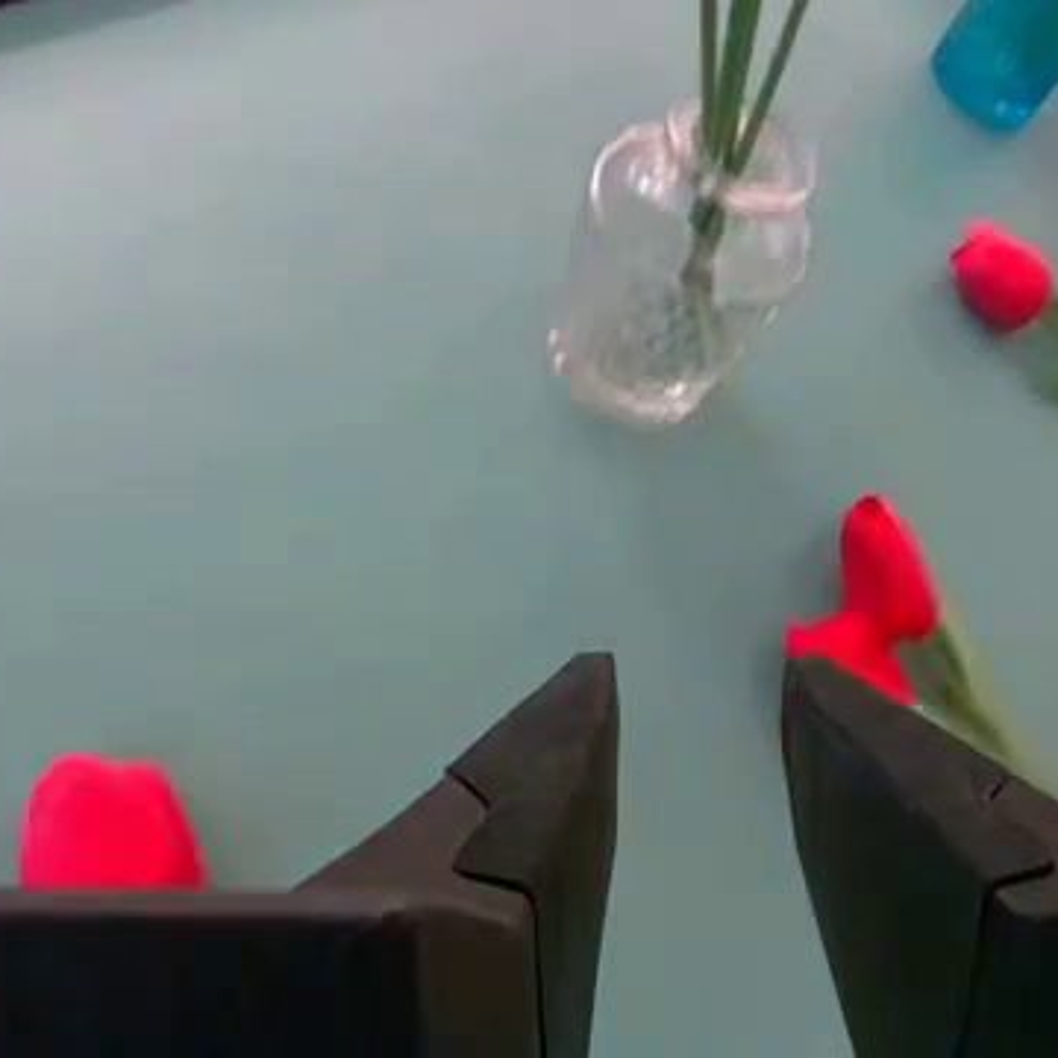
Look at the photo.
### Planning a pinch grasp: is the red tulip at (1000, 268) narrower than the 4 inches finger gap? Reply YES or NO.
YES

### Along the viewing direction, how far away is the blue vase? Round it.
19 inches

